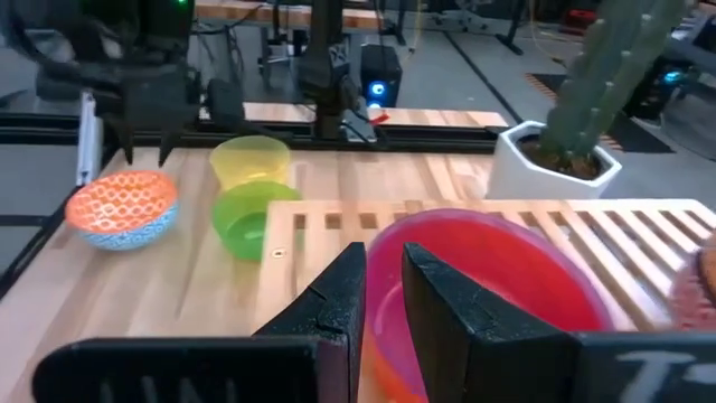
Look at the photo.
closer to viewer the spot at <116, 196> vs the spot at <676, 176>: spot at <116, 196>
the spot at <116, 207> observed depth (inches): 19.2
larger camera distance the spot at <245, 175> or the spot at <694, 272>: spot at <245, 175>
depth at the spot at <307, 120> (inches): 29.3
true distance the spot at <116, 196> to the spot at <307, 120> (inches): 14.7
